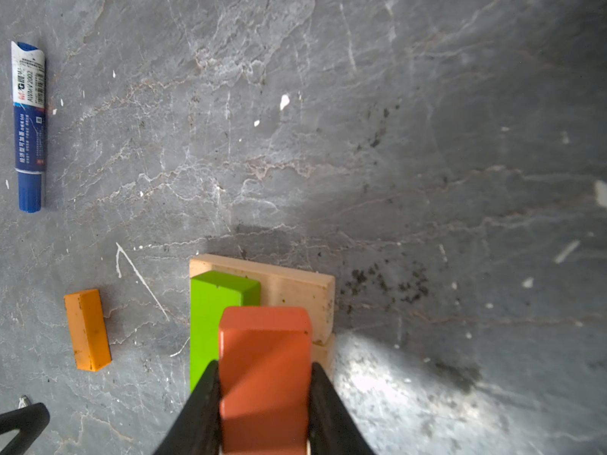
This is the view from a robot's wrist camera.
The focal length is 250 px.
Seen from the reverse side of a transparent slide of this photo, which side of the orange-red block @ [264, 346] is the yellow-orange block @ [87, 331] on: right or left?
(A) right (B) left

A

If a ripple spread out evenly in all directions from the camera, which object would it pass first, the orange-red block @ [264, 346] or the yellow-orange block @ [87, 331]?
(A) the orange-red block (B) the yellow-orange block

A

Towing the yellow-orange block @ [87, 331] and the orange-red block @ [264, 346] away from the lens together, is the orange-red block @ [264, 346] the trailing one?
(A) yes (B) no

A

Choose true or false: the yellow-orange block @ [87, 331] is to the left of the orange-red block @ [264, 346].
(A) true (B) false

A

